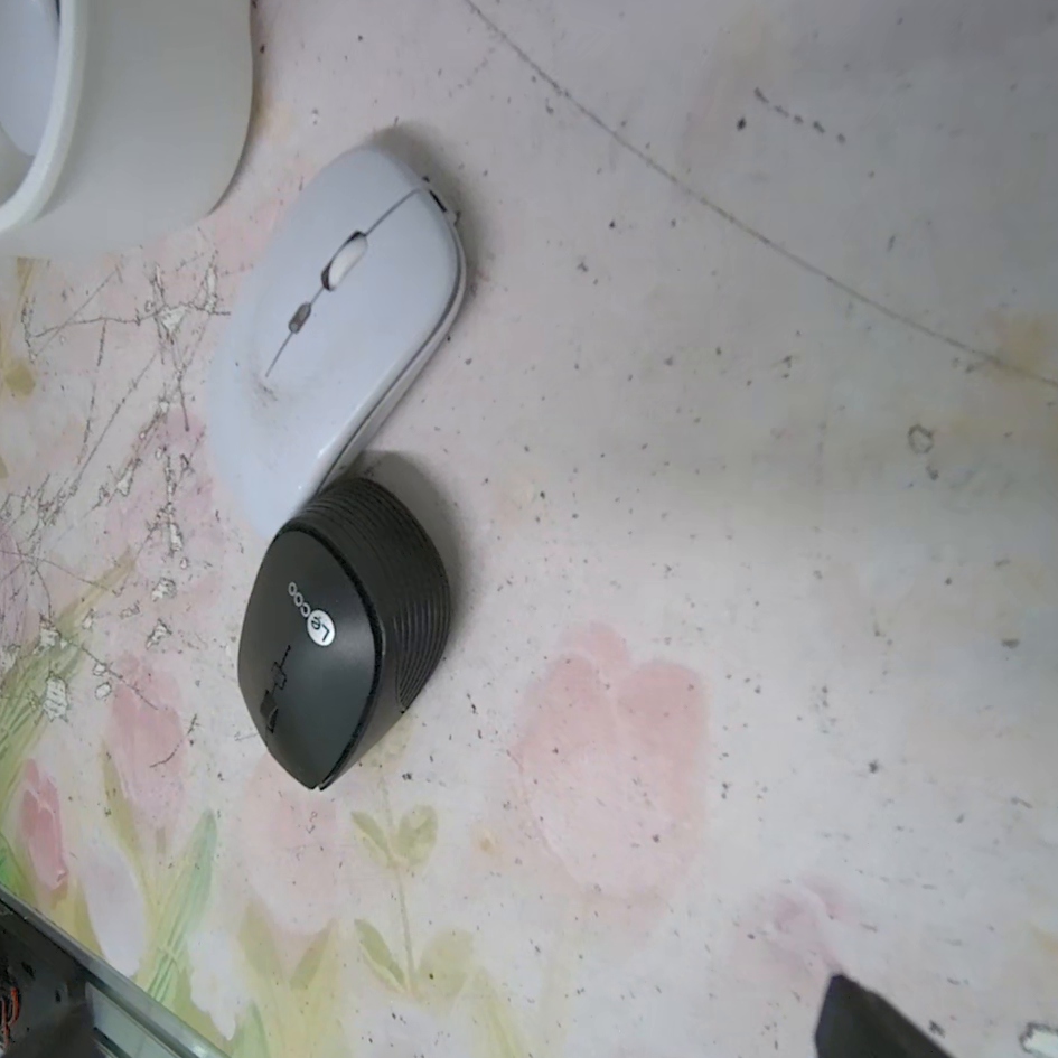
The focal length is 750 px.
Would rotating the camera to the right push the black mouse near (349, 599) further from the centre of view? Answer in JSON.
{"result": "yes"}

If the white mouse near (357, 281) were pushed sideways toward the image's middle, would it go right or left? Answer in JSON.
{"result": "right"}

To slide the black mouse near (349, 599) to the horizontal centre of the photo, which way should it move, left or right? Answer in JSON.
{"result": "right"}

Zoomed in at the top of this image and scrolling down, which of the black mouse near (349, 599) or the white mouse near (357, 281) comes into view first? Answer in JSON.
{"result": "the white mouse"}

